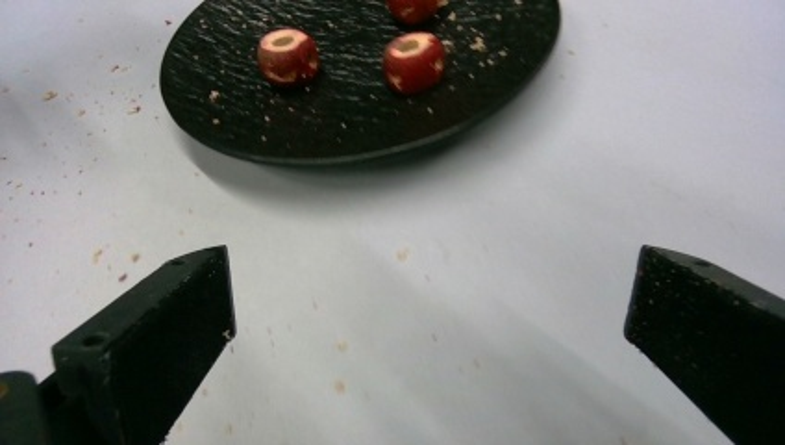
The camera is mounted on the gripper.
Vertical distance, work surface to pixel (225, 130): 0.8 inches
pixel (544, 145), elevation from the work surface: 0.0 inches
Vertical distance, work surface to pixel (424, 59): 1.0 inches
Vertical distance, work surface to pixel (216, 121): 0.8 inches
